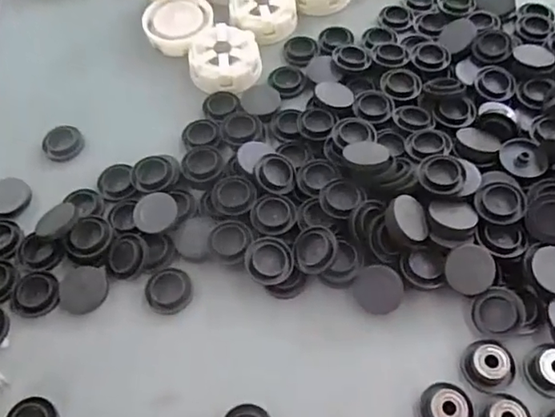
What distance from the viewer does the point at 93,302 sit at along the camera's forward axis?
1.291 feet

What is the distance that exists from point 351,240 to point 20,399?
241 millimetres

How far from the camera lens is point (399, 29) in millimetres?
514

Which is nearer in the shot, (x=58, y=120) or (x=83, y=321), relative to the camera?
(x=83, y=321)

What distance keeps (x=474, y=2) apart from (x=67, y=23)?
0.385m

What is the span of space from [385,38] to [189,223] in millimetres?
248

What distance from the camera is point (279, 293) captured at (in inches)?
15.21

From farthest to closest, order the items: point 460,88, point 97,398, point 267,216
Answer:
1. point 460,88
2. point 267,216
3. point 97,398

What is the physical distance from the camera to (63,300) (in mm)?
393

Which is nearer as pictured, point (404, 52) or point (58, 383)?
point (58, 383)

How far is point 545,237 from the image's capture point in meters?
0.374

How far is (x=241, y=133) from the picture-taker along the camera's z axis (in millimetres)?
450

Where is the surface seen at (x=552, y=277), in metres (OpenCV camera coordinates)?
(0.179, 0.044, 0.363)

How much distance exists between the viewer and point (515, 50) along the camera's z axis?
1.543 feet

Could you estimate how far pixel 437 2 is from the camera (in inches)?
20.60

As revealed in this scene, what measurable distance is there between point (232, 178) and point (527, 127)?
0.227 metres

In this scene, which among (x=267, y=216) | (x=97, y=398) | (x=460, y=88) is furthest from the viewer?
(x=460, y=88)

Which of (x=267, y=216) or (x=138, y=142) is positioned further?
(x=138, y=142)

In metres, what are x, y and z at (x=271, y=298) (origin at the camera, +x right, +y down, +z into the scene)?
(-0.004, 0.063, 0.389)

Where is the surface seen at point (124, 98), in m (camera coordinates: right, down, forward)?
(-0.134, -0.096, 0.489)

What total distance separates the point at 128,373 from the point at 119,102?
23.6cm

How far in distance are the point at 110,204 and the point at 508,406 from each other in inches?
12.15

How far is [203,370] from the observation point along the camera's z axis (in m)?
0.365
